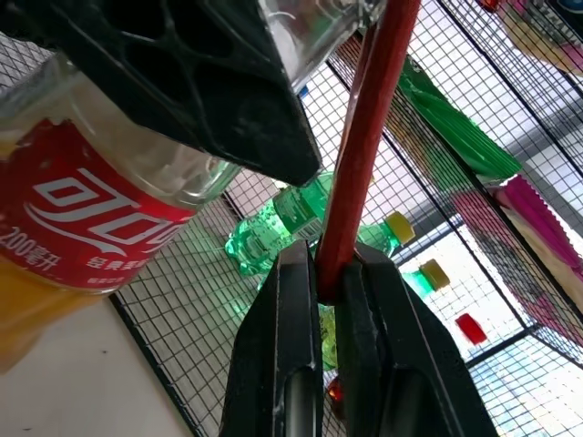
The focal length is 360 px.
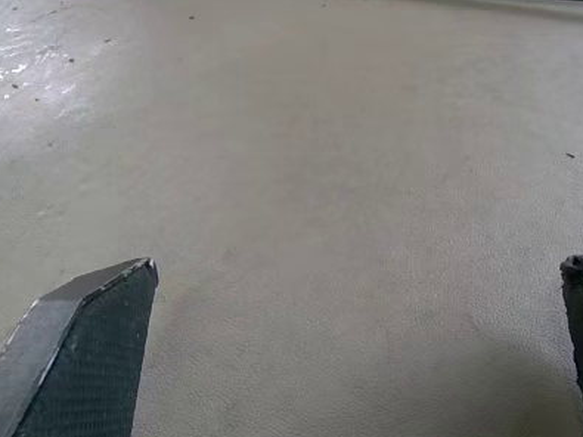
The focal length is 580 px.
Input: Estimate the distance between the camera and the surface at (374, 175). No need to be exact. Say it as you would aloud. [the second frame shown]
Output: fifteen centimetres
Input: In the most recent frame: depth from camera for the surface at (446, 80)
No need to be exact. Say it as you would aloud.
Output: eighteen centimetres
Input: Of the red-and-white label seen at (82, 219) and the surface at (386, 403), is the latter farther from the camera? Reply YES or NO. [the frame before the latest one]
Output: NO
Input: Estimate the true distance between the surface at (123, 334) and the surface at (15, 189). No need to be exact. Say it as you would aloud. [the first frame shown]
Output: thirteen centimetres
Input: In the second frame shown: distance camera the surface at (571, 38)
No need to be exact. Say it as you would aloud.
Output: nineteen centimetres
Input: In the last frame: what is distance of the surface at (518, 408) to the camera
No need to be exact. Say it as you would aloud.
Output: ten centimetres
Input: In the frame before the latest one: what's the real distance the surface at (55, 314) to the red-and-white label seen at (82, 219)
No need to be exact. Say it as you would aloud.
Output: four centimetres
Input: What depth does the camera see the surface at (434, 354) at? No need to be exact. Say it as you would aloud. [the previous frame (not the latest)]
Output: six centimetres
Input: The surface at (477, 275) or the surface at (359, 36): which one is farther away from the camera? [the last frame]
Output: the surface at (359, 36)
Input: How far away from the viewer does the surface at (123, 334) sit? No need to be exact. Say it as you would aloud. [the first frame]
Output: twenty centimetres
